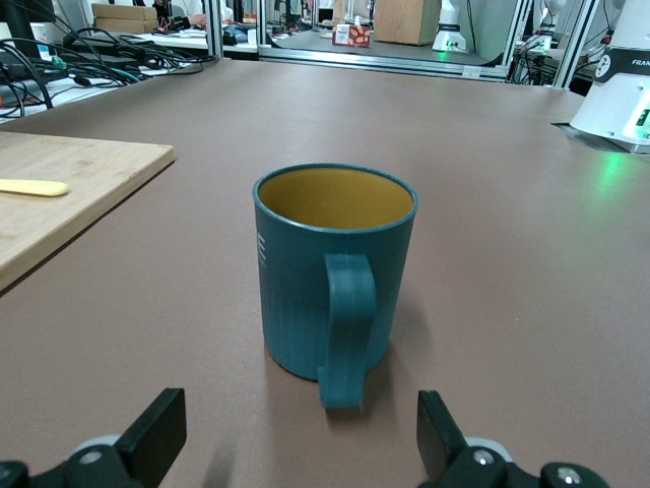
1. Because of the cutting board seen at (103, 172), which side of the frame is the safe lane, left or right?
right
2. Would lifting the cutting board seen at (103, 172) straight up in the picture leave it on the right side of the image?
no
